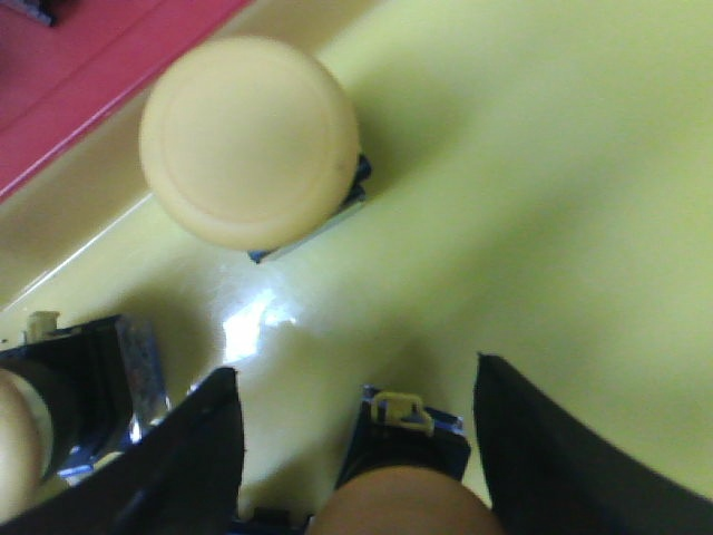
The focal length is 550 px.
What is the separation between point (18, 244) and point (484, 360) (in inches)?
5.17

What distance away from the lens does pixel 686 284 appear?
0.559 ft

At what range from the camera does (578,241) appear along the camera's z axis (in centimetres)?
17.1

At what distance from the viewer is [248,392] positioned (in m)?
0.171

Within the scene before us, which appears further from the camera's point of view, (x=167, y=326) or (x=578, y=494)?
(x=167, y=326)

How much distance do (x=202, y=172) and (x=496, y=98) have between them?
110 millimetres

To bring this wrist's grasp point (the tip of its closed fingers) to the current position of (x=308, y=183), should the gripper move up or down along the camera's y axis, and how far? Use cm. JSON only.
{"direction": "up", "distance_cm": 4.5}

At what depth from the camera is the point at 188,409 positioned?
9.3 centimetres

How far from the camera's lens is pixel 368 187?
17.3 cm

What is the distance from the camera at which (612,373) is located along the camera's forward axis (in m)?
0.170

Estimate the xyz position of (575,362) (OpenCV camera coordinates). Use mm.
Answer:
(68, 33, 170)

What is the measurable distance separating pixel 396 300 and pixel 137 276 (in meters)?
0.081

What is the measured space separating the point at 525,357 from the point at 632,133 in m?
0.077

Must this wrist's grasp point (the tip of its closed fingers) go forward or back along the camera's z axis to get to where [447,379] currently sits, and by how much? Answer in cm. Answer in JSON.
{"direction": "forward", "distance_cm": 5.4}

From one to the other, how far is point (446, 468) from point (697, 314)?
9.4cm

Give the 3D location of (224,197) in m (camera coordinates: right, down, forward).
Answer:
(-0.023, -0.010, 0.097)

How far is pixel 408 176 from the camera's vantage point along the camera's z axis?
17.3 centimetres

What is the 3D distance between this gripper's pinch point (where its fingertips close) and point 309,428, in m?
0.060

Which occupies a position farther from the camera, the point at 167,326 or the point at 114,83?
the point at 167,326

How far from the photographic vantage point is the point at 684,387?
0.169 metres

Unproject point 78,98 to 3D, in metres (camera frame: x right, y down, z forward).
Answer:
(-0.071, -0.040, 0.143)

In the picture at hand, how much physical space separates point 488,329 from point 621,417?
48 millimetres

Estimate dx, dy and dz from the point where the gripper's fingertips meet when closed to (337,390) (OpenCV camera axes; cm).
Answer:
(-0.8, 1.0, 5.4)

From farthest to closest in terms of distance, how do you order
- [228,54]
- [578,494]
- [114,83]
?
[114,83] → [228,54] → [578,494]

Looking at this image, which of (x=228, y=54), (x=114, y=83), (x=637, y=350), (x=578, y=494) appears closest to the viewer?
(x=578, y=494)

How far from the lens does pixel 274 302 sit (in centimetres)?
17.1

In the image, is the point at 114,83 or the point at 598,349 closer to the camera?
the point at 114,83
